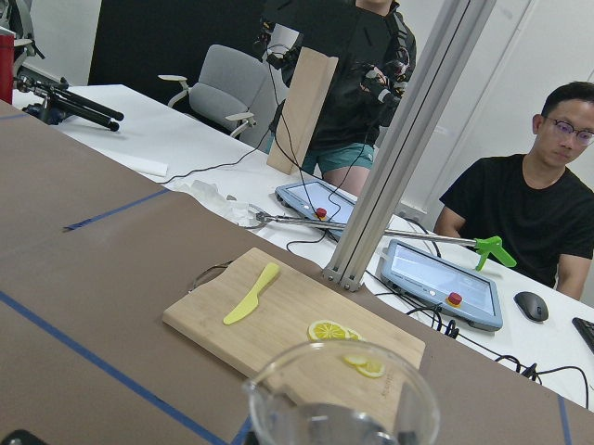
What's the depth of pixel x=342, y=197 in this frame? Measure in m. Answer in a sentence.
From the viewpoint of this photo, pixel x=342, y=197 is 1.3 m away.
For this image, determine the depth of pixel x=452, y=90. Measure in m. Answer in a sentence.
From where the picture was taken, pixel x=452, y=90 is about 0.6 m away.
Figure out the depth difference between pixel x=576, y=190 and the closer pixel x=225, y=361
Measure in m. Answer in a sentence.
How much farther pixel x=576, y=190 is than pixel x=225, y=361 from the camera: 0.9 m.
What's the range from the camera to pixel x=203, y=81? Measure in m. Answer in a sentence.
The photo places pixel x=203, y=81 at a depth of 2.6 m.
Range to pixel x=304, y=124? Measure in m. Answer in a sentence.
The photo places pixel x=304, y=124 at a depth of 1.4 m.
Tell me how far into the scene pixel x=247, y=86 sits, measured from the camera. Measure in m. Answer in a sentence.
The camera is separated from pixel x=247, y=86 by 2.5 m.
Not the pixel distance, the real one: how far is pixel x=247, y=86 from pixel x=225, y=361? Measure in m. Answer in a sentence.
The distance from pixel x=247, y=86 to pixel x=225, y=361 is 2.2 m.
